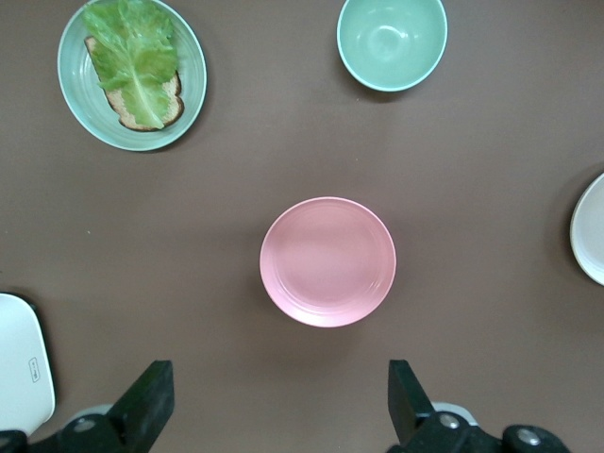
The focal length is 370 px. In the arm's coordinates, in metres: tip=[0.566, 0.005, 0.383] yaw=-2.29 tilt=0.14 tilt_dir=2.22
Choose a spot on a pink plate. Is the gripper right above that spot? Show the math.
Pink plate: pixel (327, 255)
Where the gripper would land: (305, 214)
Error right in the image ≈ 0.034 m
Error up in the image ≈ -0.063 m
Image right, in the arm's axes = (cos(yaw), sin(yaw)) = (cos(-2.29), sin(-2.29)) = (-0.659, -0.752)
Image up, in the arm's axes = (-sin(yaw), cos(yaw)) = (0.752, -0.659)
Move = error right × image right + error up × image up = 0.034 × (-0.659, -0.752) + (-0.063) × (0.752, -0.659) = (-0.070, 0.016) m
Goal = tip + move = (0.566, 0.005) + (-0.070, 0.016) = (0.496, 0.021) m
Length of the move = √((-0.070)² + 0.016²) = 0.072 m
Lined up (within 0.02 m)? 0.072 ≥ 0.02, so no
